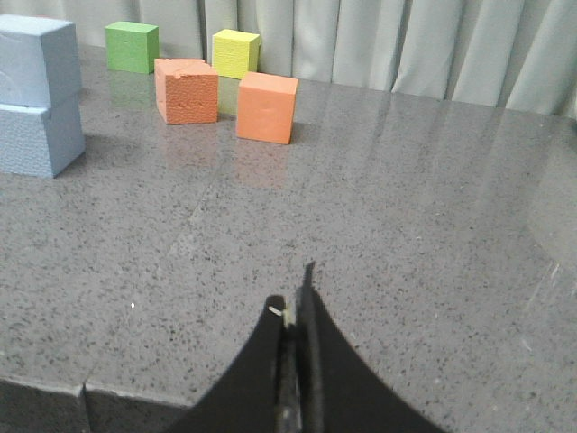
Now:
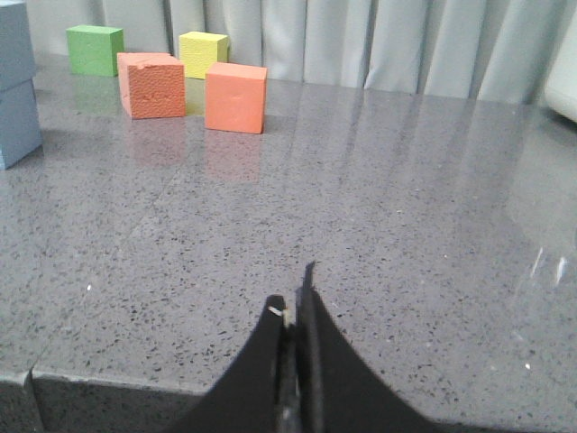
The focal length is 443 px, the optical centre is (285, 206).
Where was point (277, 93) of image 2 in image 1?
[305, 96]
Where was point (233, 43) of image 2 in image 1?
[265, 42]
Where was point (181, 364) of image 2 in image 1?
hidden
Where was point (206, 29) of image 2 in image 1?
[238, 26]
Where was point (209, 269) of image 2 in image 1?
[239, 292]
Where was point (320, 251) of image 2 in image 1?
[341, 277]
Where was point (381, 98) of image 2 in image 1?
[408, 105]
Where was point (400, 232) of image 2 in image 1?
[418, 260]
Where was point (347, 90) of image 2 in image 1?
[375, 94]
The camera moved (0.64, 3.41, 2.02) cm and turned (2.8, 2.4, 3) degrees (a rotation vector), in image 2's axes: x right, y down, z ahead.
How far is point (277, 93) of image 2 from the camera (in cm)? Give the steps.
Same point in image 1: (305, 96)
Lens distortion: small
Corrected for the turn = (305, 96) rotated by (-2.8, -2.4, -3) degrees = (281, 118)
Shift in y = 118 - 93 = 25 px
Pixels from centre = 118 - 206 = -88 px
Depth = (focal length × move down - pixels from centre × move ahead) / shift = (443 × 3.41 - (-88) × 2.02) / 25 = (1510.63 - (-177.76)) / 25 = 1688.39 / 25 = 67.5 cm
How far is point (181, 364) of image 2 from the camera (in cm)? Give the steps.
Same point in image 1: hidden, so can't triangulate
Estimated depth ≈ 20.0 cm
